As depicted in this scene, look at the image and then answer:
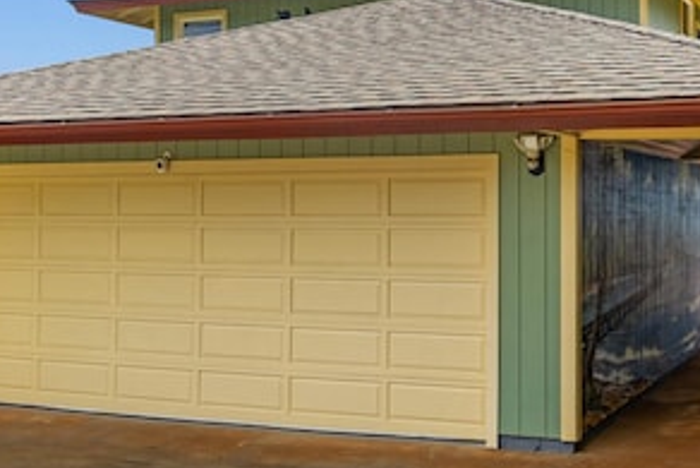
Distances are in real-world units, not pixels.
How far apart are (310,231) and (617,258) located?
104 inches

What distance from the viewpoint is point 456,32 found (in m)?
9.18

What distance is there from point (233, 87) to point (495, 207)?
2.52 metres

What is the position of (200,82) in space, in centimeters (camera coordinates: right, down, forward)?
(-129, -133, 903)

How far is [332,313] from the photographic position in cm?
846

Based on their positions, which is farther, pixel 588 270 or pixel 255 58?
pixel 255 58

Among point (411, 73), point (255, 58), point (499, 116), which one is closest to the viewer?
point (499, 116)

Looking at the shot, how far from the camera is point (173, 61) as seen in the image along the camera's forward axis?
32.9 feet

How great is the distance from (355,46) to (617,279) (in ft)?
10.6

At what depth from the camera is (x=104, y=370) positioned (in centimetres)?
968

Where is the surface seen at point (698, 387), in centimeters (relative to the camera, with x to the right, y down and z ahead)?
(356, 158, 989)

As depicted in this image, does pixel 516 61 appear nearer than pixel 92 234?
Yes

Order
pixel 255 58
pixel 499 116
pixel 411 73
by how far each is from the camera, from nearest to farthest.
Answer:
pixel 499 116
pixel 411 73
pixel 255 58

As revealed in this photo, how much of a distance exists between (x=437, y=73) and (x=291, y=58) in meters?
1.89

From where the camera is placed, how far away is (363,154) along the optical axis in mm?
8263

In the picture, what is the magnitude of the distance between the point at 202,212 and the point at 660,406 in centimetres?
452

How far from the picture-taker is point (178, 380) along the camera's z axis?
9.26m

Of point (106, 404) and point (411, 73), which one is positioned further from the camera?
point (106, 404)

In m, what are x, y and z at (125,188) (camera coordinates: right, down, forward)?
(-2.00, -0.42, 9.50)

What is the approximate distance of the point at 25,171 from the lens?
1004cm

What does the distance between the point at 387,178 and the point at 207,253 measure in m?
1.87

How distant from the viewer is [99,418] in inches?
376

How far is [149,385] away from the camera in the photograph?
941 cm
